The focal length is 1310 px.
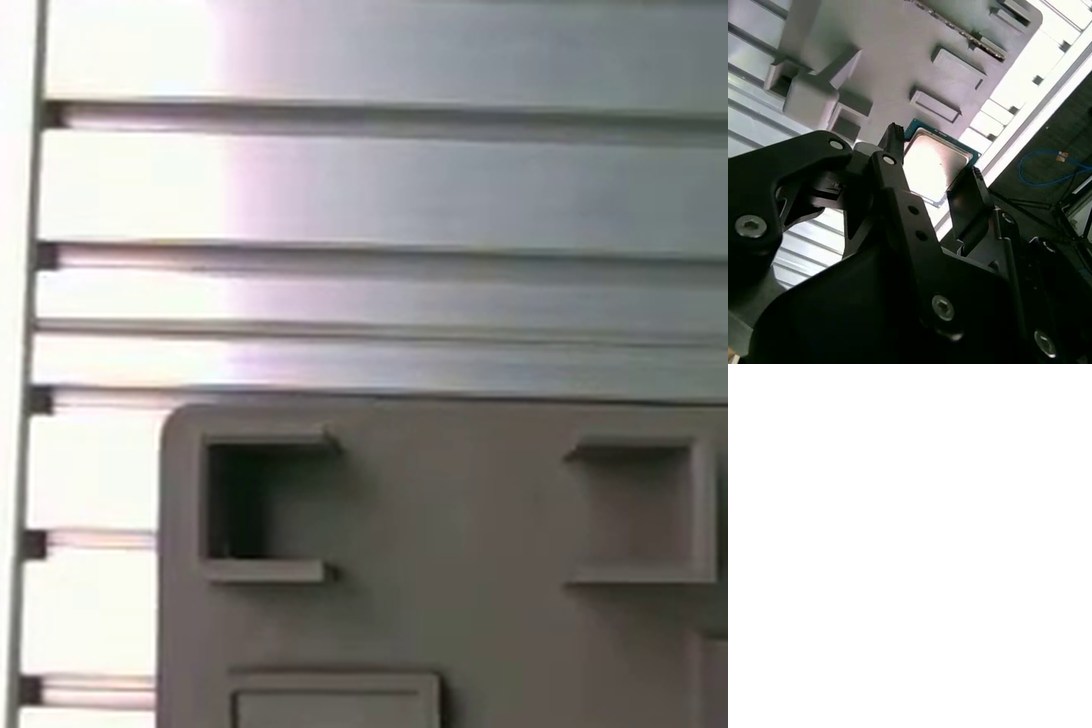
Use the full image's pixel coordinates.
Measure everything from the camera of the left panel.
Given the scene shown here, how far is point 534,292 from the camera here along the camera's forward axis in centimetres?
36.4

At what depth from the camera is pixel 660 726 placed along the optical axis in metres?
0.335

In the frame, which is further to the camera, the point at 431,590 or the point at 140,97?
the point at 140,97

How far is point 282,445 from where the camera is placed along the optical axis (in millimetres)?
323

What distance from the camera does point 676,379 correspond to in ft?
1.173

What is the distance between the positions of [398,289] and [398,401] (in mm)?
31

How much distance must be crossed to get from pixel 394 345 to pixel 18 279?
0.346 ft

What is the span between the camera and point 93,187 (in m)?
0.374

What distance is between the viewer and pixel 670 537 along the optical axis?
12.80 inches

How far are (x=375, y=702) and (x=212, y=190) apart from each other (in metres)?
0.148

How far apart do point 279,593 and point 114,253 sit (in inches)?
4.17

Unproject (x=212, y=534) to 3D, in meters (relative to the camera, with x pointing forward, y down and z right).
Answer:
(0.316, 0.041, -0.036)

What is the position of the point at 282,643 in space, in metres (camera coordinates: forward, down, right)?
(0.343, 0.074, -0.021)

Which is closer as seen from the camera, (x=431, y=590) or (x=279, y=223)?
(x=431, y=590)

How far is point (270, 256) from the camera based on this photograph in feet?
1.212

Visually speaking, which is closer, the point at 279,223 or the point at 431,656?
the point at 431,656

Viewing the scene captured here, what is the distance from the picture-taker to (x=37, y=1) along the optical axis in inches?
15.06

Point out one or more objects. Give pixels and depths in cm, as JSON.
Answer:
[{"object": "holder plate", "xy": [517, 670], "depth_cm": 33.9}]
